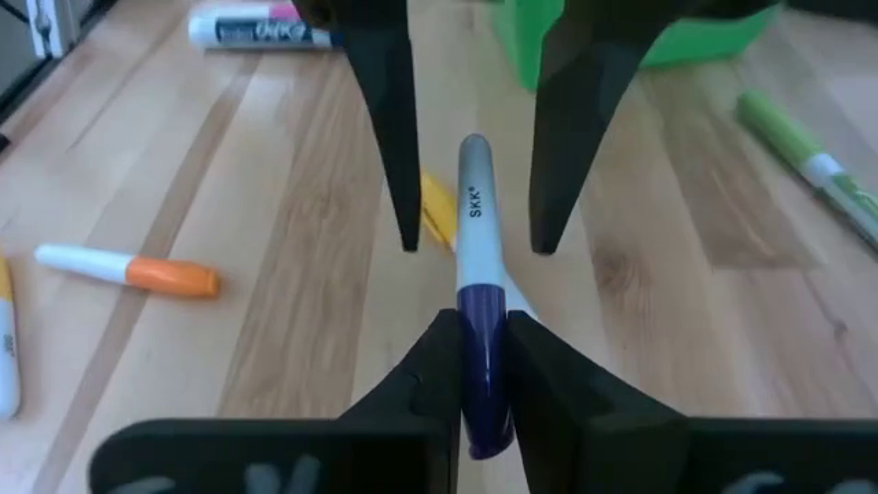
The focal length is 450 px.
**How distant is the orange-capped white marker at (169, 276) from the gripper fingertips? I need it in centimeters. Answer in a sentence.**
The orange-capped white marker at (169, 276) sits 13.1cm from the gripper's fingertips.

